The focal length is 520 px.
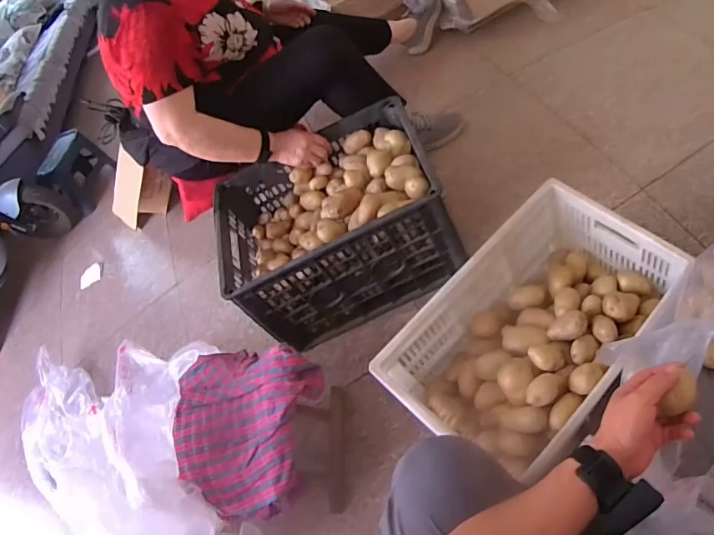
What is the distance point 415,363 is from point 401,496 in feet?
1.437

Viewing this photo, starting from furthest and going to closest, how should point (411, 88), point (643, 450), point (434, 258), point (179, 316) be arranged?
point (411, 88) > point (179, 316) > point (434, 258) > point (643, 450)

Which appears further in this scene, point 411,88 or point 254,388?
point 411,88

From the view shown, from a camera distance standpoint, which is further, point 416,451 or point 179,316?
point 179,316

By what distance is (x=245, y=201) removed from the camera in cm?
128.4

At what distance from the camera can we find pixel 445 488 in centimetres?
47.0

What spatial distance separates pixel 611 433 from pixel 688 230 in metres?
0.793

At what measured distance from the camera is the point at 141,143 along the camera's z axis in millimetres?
1132

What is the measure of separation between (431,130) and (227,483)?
1.059 m

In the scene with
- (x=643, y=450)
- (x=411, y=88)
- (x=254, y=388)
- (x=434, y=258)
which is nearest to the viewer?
(x=643, y=450)

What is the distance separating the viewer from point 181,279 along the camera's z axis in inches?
61.34

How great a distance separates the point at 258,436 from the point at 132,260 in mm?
1095

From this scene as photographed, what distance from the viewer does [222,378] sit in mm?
984

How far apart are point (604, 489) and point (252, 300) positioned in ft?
2.552

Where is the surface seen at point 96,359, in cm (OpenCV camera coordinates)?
(-85.6, 28.7, 147.9)

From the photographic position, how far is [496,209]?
1262 mm

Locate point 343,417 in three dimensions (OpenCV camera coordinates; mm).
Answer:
(-41, 322, 1089)

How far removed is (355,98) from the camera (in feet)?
3.899

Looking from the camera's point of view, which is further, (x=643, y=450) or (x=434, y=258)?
(x=434, y=258)

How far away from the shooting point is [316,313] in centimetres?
115.2

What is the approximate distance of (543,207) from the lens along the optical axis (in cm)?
91.5

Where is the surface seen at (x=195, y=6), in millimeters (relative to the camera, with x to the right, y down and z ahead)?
(-370, -518, 935)

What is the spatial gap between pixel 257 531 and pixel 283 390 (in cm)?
38.1
